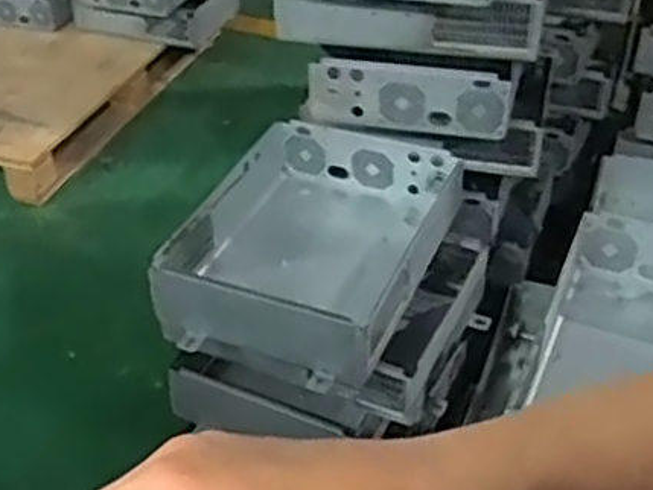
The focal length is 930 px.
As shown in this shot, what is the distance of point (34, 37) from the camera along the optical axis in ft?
8.155

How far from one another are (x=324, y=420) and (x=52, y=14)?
1.606 m

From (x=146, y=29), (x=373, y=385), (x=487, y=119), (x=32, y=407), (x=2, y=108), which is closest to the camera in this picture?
(x=373, y=385)

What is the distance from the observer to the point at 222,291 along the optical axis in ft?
3.863

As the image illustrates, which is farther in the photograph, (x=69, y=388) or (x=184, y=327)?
(x=69, y=388)

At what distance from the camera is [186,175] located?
2.342 metres

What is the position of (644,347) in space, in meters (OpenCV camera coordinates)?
(0.429, 0.138, 1.256)

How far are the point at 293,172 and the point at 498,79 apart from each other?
35.9 cm

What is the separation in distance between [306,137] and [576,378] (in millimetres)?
560

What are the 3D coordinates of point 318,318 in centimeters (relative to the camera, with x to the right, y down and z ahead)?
(-1.0, 9.2, 115.5)

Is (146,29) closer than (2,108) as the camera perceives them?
No

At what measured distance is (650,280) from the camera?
1.339 metres

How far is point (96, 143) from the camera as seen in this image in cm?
241.9

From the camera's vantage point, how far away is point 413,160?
1452mm

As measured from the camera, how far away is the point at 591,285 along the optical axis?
1341 mm

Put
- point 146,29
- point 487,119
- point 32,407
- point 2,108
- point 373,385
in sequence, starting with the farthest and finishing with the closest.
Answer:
point 146,29, point 2,108, point 32,407, point 487,119, point 373,385

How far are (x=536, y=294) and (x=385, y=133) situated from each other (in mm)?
338

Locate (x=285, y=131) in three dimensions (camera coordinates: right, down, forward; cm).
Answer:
(-6.6, -18.3, 149.5)

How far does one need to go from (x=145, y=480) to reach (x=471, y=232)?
1281 mm

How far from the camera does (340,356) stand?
1.186m

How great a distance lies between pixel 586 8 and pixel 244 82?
40.39 inches

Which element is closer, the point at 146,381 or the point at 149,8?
the point at 146,381

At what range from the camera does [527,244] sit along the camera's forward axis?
5.384 feet
